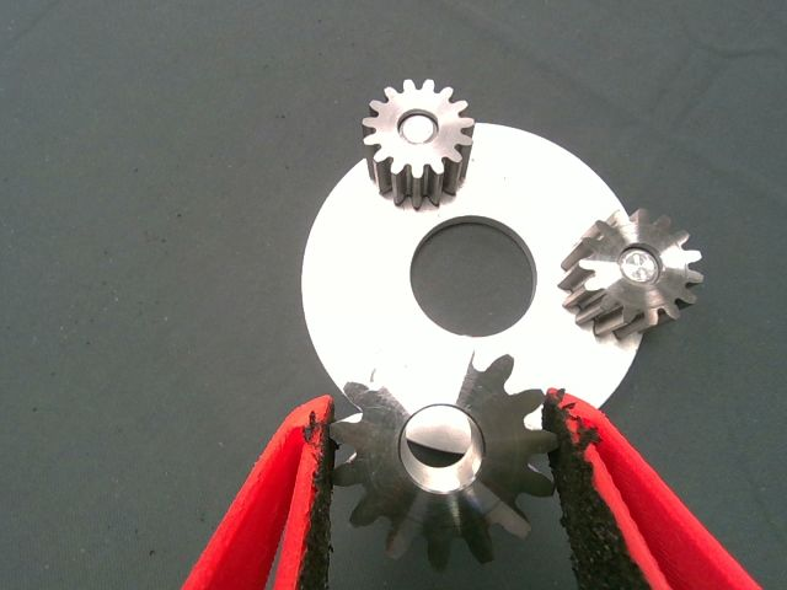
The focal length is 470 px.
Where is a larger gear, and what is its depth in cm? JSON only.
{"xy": [444, 470], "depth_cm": 9.1}
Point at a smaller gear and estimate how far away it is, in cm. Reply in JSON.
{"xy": [416, 132], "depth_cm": 17.9}
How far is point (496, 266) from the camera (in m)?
0.20
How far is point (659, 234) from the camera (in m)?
0.17
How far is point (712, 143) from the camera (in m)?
0.21
